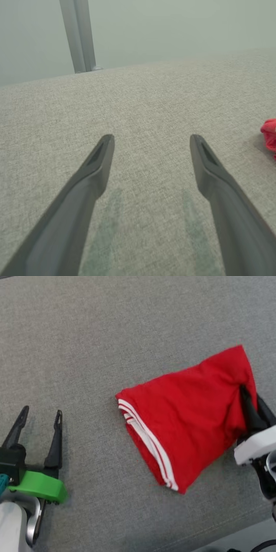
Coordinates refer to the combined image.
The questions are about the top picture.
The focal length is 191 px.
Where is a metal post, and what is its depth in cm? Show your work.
Pixel: (79, 35)
Opposite edges: (66, 35), (91, 30)
Apparent size = sqrt((91 - 66)^2 + (35 - 30)^2) = 25 px
True size ≈ 6.6 cm
Depth = focal length * true size / apparent size = 191 * 6.6 / 25 = 50.4 cm
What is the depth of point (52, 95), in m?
0.217
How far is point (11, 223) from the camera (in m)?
0.106
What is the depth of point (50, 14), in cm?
43.6
